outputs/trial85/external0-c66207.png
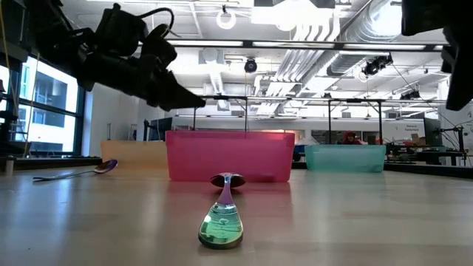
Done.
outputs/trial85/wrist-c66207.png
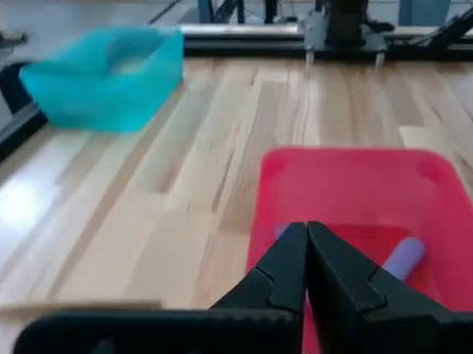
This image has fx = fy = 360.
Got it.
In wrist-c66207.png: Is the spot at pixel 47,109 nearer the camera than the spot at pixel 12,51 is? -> yes
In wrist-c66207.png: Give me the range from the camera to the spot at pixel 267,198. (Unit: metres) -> 0.240
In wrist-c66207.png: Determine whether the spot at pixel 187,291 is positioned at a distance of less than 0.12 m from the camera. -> no
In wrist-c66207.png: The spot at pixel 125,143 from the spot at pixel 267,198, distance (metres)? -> 0.222
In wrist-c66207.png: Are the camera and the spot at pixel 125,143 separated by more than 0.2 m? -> yes
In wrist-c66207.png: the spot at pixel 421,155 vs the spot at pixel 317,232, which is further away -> spot at pixel 421,155
